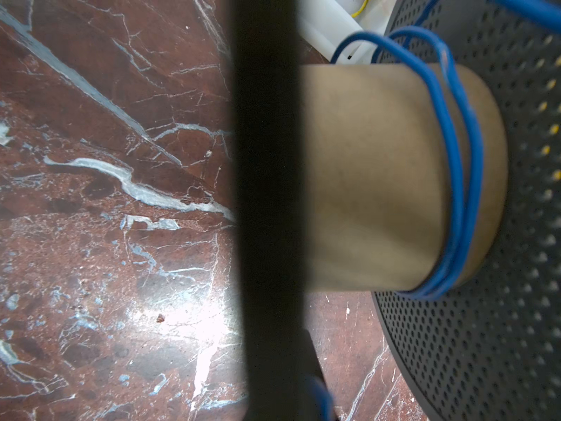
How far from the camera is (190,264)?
0.19 meters

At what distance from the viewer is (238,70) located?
18.7 centimetres

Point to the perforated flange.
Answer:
(558, 219)

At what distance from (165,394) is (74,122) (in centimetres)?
19.3

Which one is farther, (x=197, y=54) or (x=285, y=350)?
(x=197, y=54)

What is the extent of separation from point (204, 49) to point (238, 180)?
9.4 cm

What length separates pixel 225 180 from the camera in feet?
0.62

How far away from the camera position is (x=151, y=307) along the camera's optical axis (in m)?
0.18

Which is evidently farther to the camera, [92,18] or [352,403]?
[352,403]

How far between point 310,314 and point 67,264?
18.9cm

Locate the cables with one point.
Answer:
(455, 164)

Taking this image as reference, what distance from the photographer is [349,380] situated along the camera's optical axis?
0.25 meters

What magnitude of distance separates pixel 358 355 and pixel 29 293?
274 mm

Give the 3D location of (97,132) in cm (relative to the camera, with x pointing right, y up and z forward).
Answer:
(-12.0, 4.8, 16.1)

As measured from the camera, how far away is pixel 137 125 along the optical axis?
0.553ft

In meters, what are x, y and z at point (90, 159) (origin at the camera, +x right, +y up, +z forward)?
(-0.124, 0.031, 0.161)

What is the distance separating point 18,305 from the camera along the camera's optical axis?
15.5 cm

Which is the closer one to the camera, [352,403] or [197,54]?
[197,54]

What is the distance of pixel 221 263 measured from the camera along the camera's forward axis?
0.636 feet
